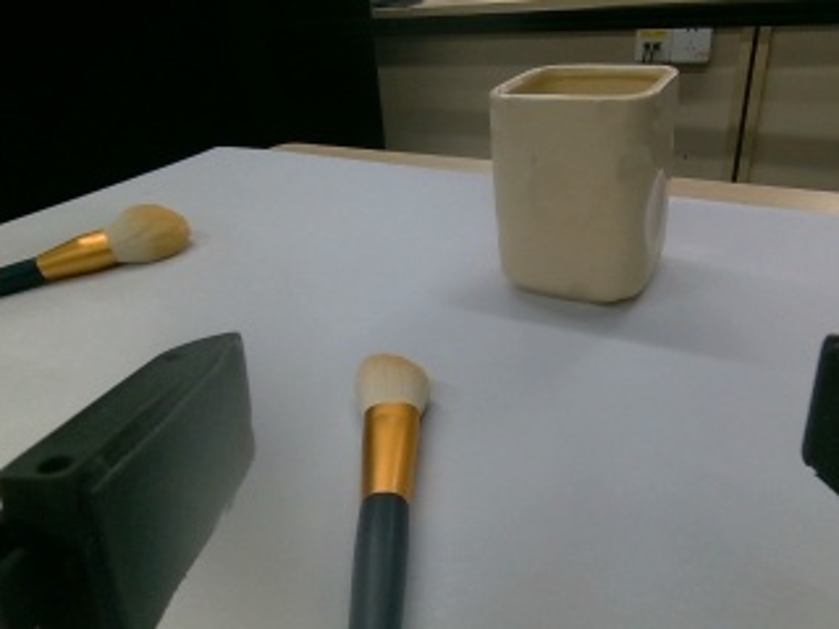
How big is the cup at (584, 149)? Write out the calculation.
True size: about 13.3 cm
Edges: (584, 66), (584, 300)
Size in pixels = 300 - 66 = 234 px
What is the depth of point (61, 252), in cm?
38.9
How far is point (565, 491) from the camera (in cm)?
20.4
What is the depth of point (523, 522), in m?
0.194
